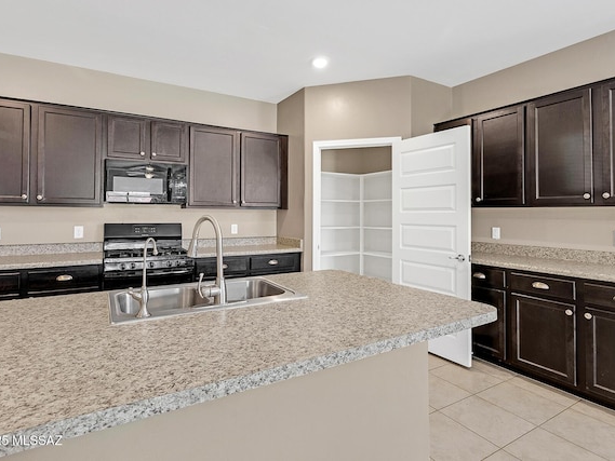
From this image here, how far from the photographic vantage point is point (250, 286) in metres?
1.94

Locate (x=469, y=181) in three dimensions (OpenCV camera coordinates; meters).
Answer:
(1.34, -0.40, 2.96)

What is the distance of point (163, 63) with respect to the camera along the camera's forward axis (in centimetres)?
345

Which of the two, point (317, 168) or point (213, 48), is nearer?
point (213, 48)

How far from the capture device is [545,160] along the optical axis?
2795 mm

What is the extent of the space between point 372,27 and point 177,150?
7.22 ft

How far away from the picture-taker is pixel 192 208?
4.07 meters

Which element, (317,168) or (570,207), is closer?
(570,207)

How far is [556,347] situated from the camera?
8.53ft

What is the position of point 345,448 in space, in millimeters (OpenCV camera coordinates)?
(133, 762, 1258)

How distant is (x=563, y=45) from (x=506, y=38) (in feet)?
1.79

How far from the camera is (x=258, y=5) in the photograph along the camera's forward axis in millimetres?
2519

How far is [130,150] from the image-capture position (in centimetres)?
352

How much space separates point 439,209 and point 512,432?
1.75 metres

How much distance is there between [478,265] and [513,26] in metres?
1.90

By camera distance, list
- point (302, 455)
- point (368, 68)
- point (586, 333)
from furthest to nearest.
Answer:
1. point (368, 68)
2. point (586, 333)
3. point (302, 455)

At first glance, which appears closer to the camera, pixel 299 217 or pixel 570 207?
pixel 570 207

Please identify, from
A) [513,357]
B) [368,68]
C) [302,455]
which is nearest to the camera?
[302,455]

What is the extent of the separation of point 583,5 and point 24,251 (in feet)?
16.0

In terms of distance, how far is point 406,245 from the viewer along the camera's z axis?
3.53 m

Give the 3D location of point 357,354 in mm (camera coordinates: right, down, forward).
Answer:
(139, 346, 1004)

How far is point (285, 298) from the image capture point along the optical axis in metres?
1.53

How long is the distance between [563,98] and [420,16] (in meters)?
1.24
